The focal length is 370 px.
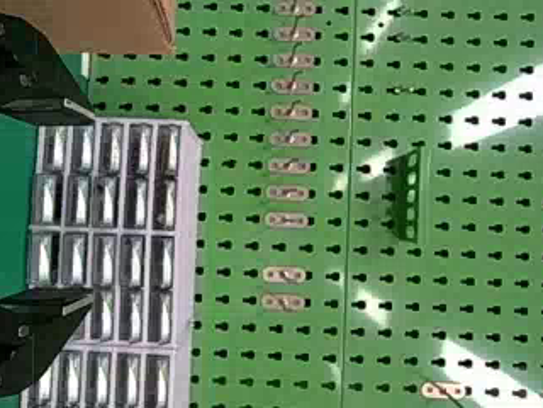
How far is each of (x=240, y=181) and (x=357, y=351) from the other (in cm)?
37.2

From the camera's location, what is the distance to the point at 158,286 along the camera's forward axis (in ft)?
1.673

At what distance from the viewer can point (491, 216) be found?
2.230 ft

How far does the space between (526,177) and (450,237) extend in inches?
7.33

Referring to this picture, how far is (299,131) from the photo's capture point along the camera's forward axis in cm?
67.4

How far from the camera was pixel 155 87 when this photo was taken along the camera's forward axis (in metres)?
0.668

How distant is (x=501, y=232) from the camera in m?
0.680

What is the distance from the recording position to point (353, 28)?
68.4 centimetres

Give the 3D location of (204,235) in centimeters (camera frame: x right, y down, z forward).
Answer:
(-12.2, 5.7, 65.9)

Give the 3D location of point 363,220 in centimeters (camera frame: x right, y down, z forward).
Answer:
(17.0, 3.0, 68.9)

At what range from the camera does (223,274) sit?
0.669m

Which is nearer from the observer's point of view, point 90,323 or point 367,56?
point 90,323

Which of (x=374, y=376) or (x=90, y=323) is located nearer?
(x=90, y=323)

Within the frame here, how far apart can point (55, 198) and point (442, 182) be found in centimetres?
64.3

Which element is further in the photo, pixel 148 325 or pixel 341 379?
pixel 341 379

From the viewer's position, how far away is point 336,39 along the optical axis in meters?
0.681

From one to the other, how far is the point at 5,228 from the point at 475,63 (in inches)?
32.18
